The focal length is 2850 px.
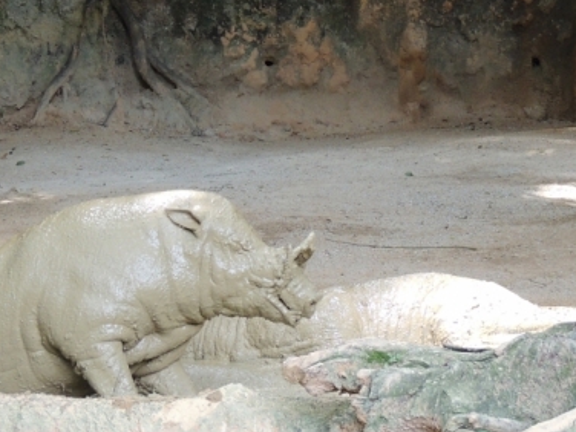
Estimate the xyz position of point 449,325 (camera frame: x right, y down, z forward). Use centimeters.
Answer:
(53, 36, 938)

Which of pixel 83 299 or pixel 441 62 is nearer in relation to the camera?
pixel 83 299

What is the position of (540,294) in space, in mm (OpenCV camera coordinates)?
(1027, 321, 11581)

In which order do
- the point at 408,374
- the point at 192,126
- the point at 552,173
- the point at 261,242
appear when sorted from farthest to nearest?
the point at 192,126 > the point at 552,173 > the point at 261,242 > the point at 408,374

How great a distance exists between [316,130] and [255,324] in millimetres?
14288

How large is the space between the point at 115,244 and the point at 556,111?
16.2m

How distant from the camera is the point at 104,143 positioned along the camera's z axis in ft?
70.9

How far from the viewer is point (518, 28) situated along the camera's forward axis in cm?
2355

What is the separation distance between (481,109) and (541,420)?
17.1 m

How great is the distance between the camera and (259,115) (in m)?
23.3

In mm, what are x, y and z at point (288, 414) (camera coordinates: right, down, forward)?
(2, 516, 7400)

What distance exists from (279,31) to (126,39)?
4.13ft

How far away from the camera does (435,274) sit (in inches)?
384

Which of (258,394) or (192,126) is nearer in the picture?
(258,394)

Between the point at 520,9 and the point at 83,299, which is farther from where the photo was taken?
the point at 520,9

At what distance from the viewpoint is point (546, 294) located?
11.6 metres

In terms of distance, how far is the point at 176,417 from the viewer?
723 centimetres

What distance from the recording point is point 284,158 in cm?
1961

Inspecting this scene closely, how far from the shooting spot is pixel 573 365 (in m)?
6.86

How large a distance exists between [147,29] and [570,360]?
16609 mm

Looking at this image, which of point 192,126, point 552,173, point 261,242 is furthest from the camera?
point 192,126

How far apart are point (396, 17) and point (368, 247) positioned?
9898 mm

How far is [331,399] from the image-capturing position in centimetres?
780
